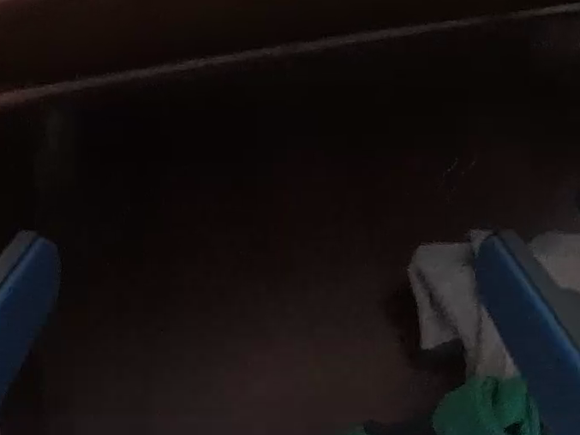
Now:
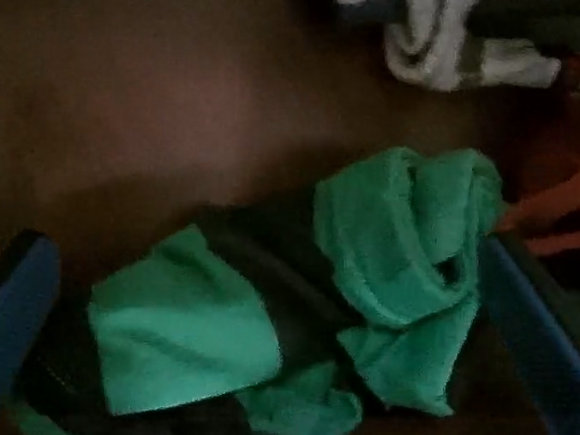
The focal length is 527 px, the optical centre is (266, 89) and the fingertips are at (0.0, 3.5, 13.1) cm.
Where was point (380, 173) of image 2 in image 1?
[475, 382]
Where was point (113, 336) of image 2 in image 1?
out of view
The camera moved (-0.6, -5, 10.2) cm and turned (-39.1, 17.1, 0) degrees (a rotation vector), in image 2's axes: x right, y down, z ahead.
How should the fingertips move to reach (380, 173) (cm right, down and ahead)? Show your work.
Match in image 1: (475, 382)
Lens distortion: too large to triangulate
Depth ≈ 13.2 cm
Right of the camera = (x − centre x) × depth / focal length = (380 − 266) × 13.2 / 527 = 2.9 cm
Down from the camera = (y − centre y) × depth / focal length = (173 − 89) × 13.2 / 527 = 2.1 cm
From the fingertips = (right, down, depth) − fingertips = (2.9, 2.1, 13.2) − (0.0, 3.5, 13.1) = (2.9, -1.4, 0.1) cm
Would closing now pinch that exact spot? maybe
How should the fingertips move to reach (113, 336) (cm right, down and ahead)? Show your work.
Match in image 1: out of view, so can't triangulate
Depth ≈ 11.3 cm
Right of the camera ≈ -3.7 cm
Down from the camera ≈ 5.9 cm
From the fingertips = (right, down, depth) − fingertips = (-3.7, 5.9, 11.3) − (0.0, 3.5, 13.1) = (-3.7, 2.4, -1.8) cm
Would closing now pinch that exact spot? no
